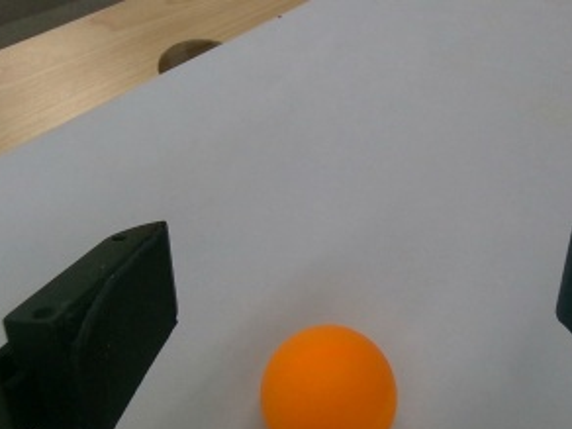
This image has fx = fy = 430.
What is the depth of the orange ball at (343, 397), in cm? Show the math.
Real span: about 3.9 cm
Edge pixels: (261, 397), (396, 397)
Apparent span = 396 - 261 = 135 px
Depth = focal length * real span / apparent span = 430 * 3.9 / 135 = 12.4 cm
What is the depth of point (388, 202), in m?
0.191
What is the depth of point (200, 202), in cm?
18.3
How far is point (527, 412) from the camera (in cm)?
14.8
